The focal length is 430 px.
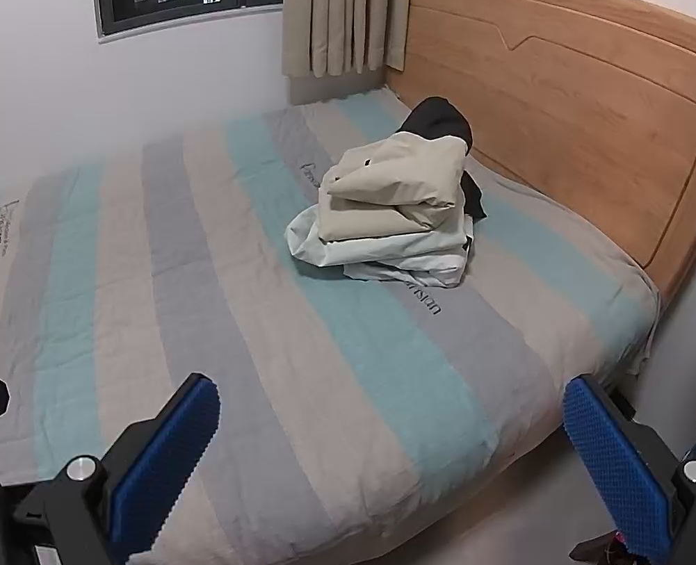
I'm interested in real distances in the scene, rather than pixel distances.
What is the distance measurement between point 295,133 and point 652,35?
3.661 feet

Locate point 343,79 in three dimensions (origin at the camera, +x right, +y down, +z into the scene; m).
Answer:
(-0.031, -0.772, 1.498)

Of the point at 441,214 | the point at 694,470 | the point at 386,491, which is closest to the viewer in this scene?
the point at 694,470

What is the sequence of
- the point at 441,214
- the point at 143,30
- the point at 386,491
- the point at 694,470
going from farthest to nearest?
the point at 143,30
the point at 441,214
the point at 386,491
the point at 694,470

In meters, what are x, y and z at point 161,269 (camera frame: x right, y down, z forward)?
(-0.423, -0.025, 0.901)

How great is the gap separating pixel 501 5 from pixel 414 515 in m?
1.200

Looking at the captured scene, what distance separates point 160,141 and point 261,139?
391 mm

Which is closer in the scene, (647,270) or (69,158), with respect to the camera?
(647,270)

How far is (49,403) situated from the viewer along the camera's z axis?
0.621 m

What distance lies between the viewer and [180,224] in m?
1.023

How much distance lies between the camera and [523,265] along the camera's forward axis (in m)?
0.829

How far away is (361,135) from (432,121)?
0.558 metres

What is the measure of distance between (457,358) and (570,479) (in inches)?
26.02

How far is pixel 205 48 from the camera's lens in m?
1.261

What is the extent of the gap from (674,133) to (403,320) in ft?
2.209

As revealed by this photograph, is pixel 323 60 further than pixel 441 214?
Yes

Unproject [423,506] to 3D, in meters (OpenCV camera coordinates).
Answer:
(0.109, 0.348, 0.588)

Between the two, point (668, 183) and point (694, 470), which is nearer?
point (694, 470)

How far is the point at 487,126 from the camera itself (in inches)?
45.29

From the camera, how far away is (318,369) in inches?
26.76

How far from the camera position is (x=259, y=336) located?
740mm

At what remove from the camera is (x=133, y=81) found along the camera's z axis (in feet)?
4.010

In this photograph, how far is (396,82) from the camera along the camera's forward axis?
148.5 cm
